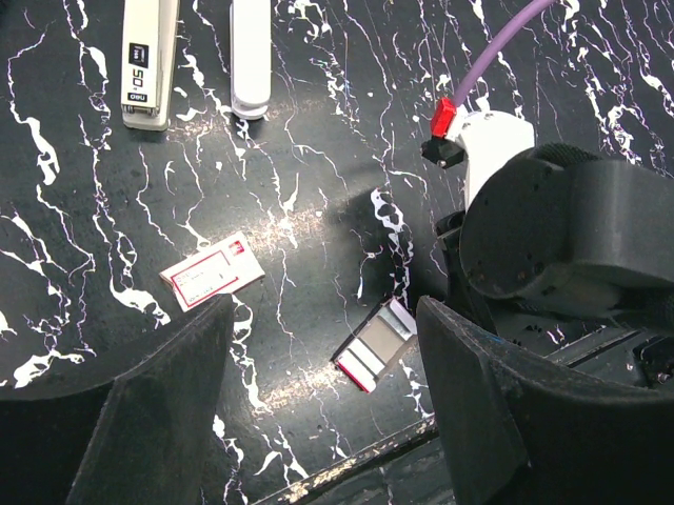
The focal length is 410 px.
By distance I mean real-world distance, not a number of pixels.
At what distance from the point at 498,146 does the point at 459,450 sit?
0.199 m

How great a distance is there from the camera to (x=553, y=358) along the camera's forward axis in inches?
15.61

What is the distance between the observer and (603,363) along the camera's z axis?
414 millimetres

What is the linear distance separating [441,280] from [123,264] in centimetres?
26.5

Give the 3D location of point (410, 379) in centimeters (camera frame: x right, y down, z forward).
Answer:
(7.0, 10.6, 35.4)

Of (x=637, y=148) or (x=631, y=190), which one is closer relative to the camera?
(x=631, y=190)

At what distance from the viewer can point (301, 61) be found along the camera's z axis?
14.43 inches

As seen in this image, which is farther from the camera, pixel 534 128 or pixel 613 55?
pixel 613 55

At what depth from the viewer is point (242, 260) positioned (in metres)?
0.318

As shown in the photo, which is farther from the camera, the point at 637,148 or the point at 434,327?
the point at 637,148

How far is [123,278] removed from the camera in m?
0.305

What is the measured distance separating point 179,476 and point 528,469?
0.083 meters

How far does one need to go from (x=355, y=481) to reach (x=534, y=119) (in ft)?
1.287

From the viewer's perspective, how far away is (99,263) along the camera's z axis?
0.302 metres

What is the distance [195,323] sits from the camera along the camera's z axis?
118mm

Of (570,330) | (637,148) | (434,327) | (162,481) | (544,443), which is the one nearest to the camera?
(544,443)

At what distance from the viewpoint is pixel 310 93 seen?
0.365m

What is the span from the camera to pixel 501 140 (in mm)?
252

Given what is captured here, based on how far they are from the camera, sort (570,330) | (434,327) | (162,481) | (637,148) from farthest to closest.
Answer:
(637,148) > (570,330) > (434,327) > (162,481)

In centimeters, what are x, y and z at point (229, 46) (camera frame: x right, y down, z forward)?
(-8.6, -17.9, 35.1)

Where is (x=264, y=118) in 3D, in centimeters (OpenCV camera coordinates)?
(-5.5, -11.7, 35.1)

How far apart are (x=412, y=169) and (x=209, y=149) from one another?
181mm

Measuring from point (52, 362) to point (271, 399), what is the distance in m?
0.157
